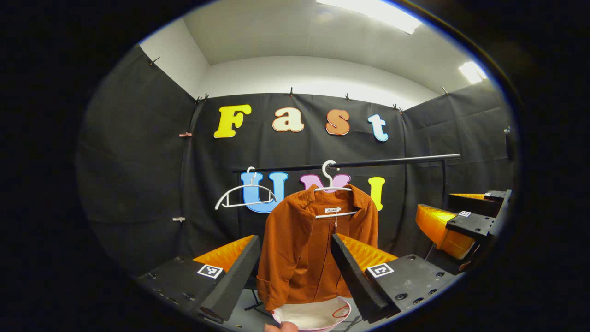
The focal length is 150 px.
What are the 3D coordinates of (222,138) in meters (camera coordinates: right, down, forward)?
(-0.562, -0.265, 1.025)

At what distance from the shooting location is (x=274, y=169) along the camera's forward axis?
61.3 cm

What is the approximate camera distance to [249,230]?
925mm

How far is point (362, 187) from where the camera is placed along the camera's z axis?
1002mm

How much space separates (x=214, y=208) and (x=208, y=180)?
24.4 centimetres

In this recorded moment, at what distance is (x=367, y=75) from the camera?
134.2cm

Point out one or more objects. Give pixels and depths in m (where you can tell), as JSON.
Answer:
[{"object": "orange shirt", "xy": [313, 249], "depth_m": 0.439}, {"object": "rail", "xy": [351, 163], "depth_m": 0.432}, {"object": "bare hanger", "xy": [245, 192]}, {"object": "laundry hamper", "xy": [317, 316]}]

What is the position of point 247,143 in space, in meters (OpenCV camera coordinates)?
(-0.350, -0.211, 1.043)

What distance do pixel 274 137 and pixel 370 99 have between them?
109.0cm

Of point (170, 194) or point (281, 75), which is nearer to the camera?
point (170, 194)

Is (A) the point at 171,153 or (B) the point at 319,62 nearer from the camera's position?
(A) the point at 171,153

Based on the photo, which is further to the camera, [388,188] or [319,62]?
[319,62]

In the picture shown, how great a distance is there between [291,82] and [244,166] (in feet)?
3.46

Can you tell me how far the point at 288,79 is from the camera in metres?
1.26

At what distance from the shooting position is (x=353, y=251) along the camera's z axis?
0.335 feet

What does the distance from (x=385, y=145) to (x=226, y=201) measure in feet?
4.53

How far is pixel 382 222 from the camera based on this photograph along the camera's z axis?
0.96m

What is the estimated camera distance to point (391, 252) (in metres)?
0.91
